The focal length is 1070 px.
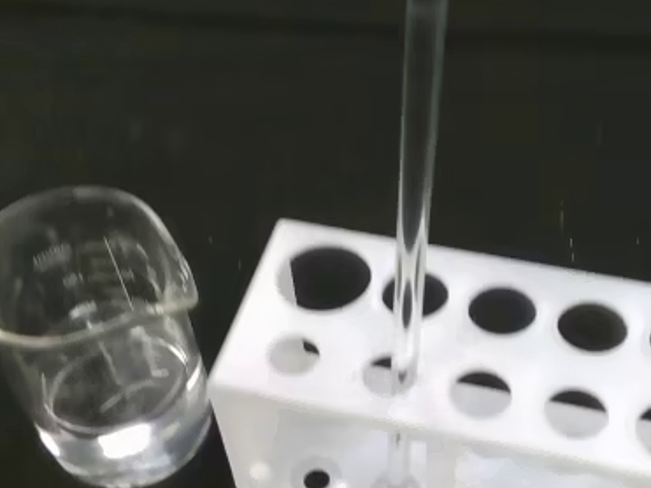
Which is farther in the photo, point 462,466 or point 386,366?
point 462,466

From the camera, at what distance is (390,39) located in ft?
1.866

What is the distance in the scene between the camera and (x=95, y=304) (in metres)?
0.409

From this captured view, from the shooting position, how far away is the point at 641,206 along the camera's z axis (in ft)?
1.568

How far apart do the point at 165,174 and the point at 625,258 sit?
21.6cm

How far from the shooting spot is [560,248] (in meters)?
0.465

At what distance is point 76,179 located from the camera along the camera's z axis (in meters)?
0.516

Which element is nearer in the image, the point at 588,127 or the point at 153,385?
the point at 153,385

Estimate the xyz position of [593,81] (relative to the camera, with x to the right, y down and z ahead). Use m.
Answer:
(0.134, -0.081, 0.536)

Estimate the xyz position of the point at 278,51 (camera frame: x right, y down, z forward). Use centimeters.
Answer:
(-2.4, -10.0, 56.8)

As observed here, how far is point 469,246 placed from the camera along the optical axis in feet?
1.542

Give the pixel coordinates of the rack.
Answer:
(581, 478)

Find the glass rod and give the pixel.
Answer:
[414,178]

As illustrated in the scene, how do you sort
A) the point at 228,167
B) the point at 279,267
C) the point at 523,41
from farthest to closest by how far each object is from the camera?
the point at 523,41, the point at 228,167, the point at 279,267

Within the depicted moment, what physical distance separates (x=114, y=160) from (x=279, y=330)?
8.49 inches

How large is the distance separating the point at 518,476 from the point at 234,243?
0.556 feet

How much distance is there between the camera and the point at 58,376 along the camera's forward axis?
357mm

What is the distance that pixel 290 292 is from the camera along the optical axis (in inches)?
14.16

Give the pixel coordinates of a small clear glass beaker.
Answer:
(92, 339)

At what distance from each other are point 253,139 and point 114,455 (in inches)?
7.60
